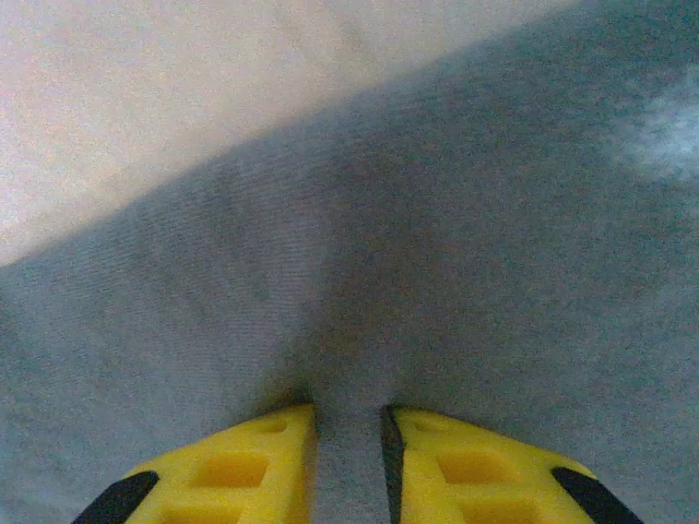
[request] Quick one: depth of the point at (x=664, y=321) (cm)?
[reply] 6.9 cm
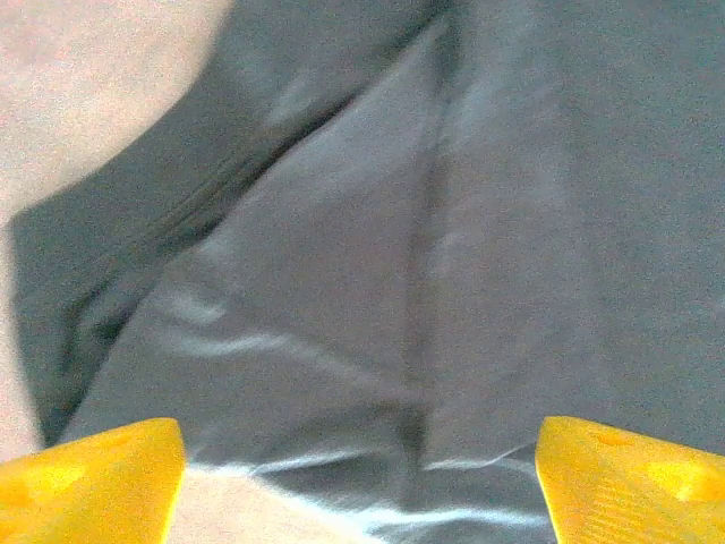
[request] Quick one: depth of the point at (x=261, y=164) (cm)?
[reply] 16.0 cm
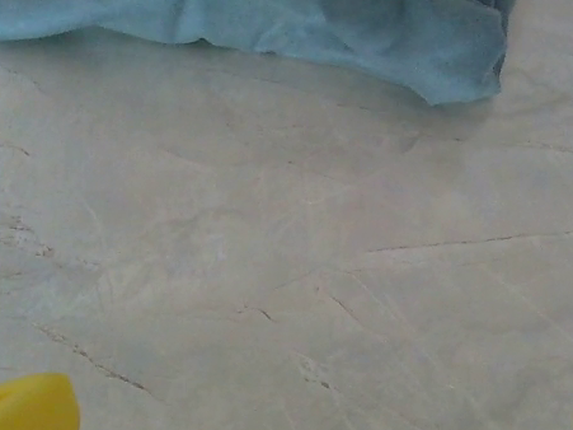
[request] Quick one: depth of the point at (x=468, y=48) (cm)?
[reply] 17.6 cm
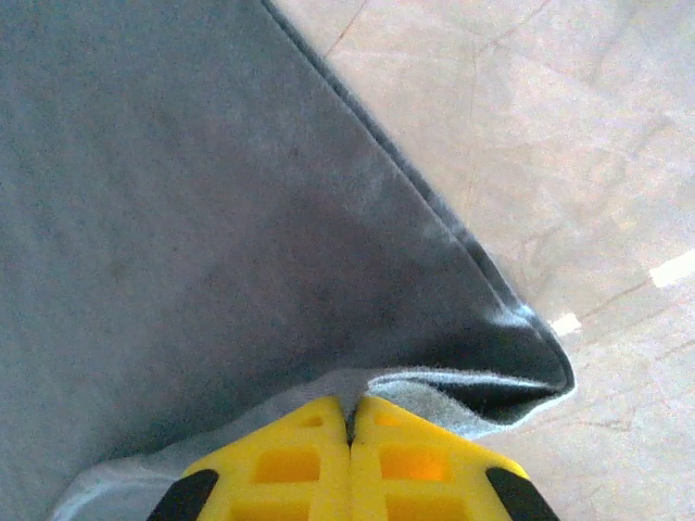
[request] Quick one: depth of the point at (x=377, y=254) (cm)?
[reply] 14.8 cm
